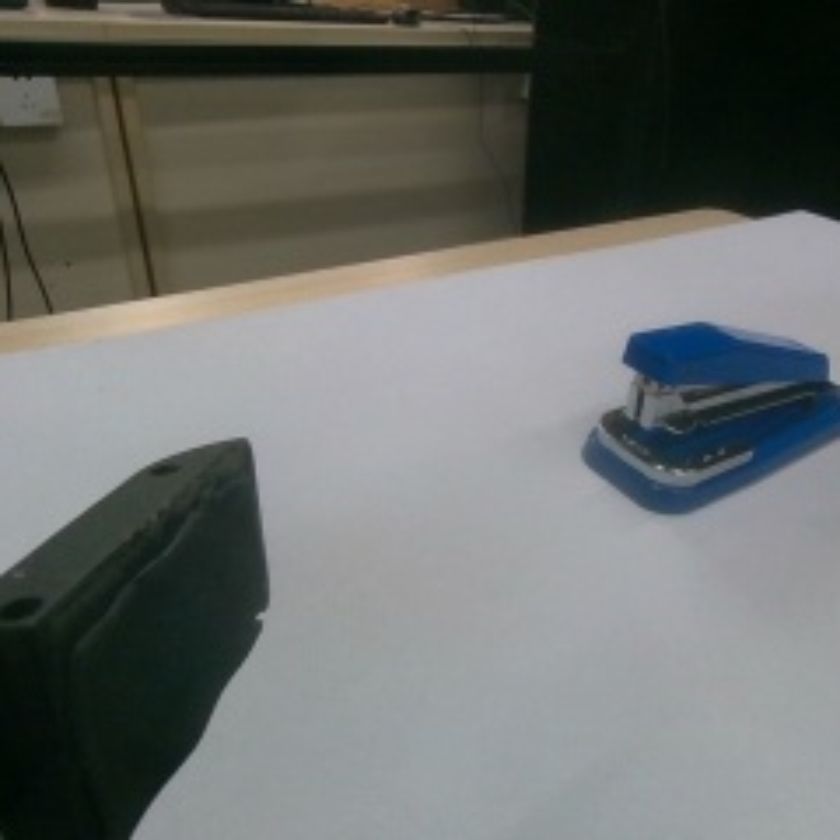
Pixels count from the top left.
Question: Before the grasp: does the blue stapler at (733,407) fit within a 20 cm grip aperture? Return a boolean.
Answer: True

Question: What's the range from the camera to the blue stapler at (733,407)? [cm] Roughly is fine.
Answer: 32

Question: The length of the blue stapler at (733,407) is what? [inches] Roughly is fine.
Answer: 4

